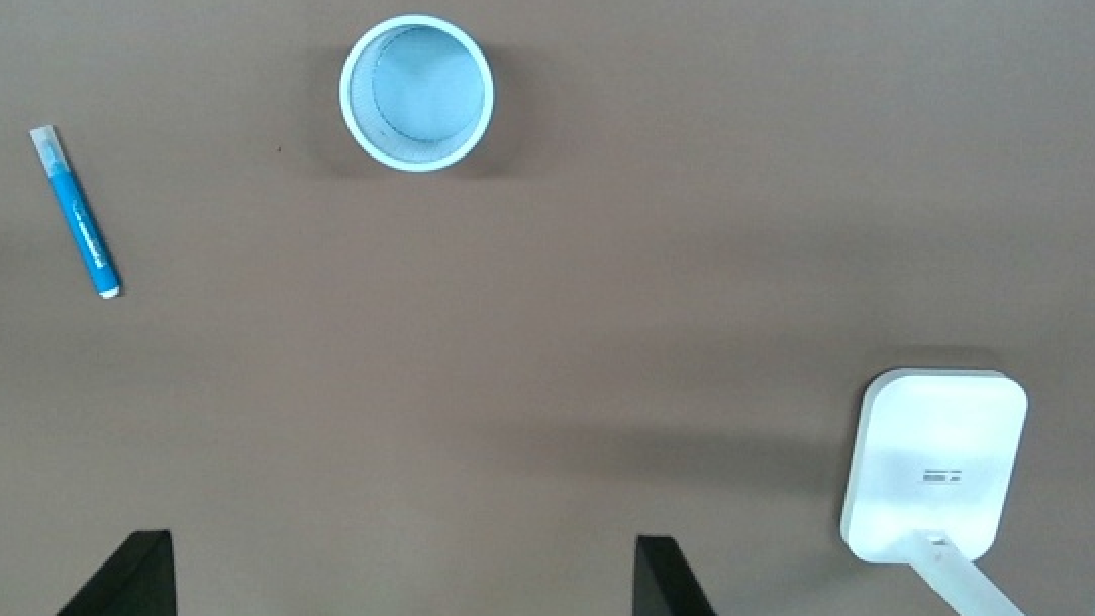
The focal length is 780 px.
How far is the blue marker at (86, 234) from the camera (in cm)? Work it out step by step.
Actual span ≈ 13.3 cm
Endpoints: (39, 127), (113, 295)
Apparent span = √((113 − 39)² + (295 − 127)²) = 184 px
Distance from the camera = focal length × actual span ÷ apparent span = 780 × 13.3 ÷ 184 = 56.4 cm
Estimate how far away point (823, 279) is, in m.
0.584
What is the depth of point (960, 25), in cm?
52.9
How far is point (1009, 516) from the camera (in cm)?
63.8
